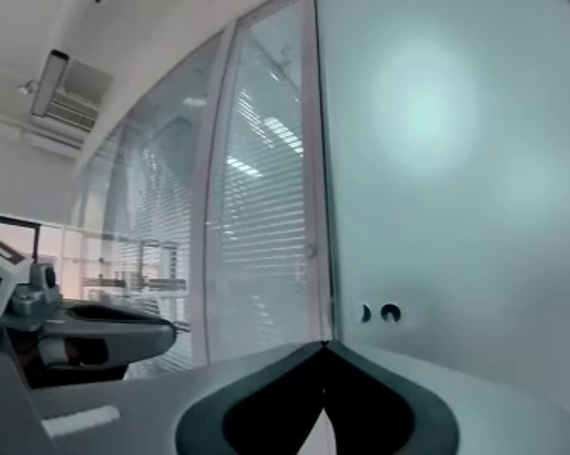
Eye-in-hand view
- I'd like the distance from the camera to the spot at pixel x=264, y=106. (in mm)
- approximately 686 mm
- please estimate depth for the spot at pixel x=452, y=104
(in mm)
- approximately 388 mm
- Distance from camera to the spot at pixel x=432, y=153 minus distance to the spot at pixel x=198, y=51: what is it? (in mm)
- approximately -662 mm
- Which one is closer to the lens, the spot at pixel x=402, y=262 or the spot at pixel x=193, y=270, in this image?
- the spot at pixel x=402, y=262
